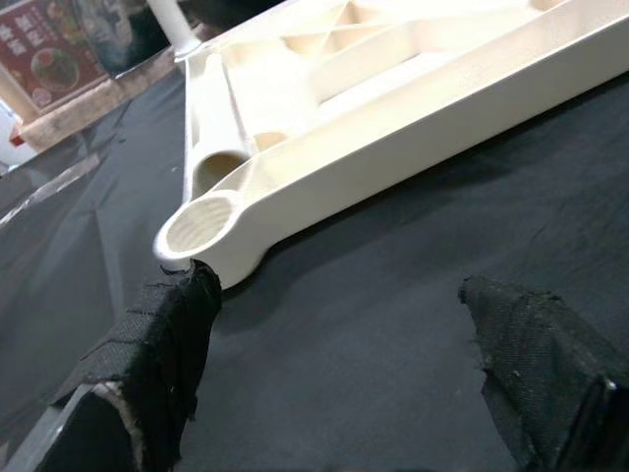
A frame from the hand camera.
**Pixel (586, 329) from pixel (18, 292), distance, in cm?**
38.7

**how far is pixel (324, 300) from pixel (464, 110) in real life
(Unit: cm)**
12.0

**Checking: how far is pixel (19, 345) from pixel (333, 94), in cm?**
29.9

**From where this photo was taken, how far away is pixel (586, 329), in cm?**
6.8

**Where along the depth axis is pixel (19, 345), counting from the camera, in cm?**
27.0

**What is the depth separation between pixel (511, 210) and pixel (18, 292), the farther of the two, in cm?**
13.9

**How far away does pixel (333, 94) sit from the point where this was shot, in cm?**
34.7

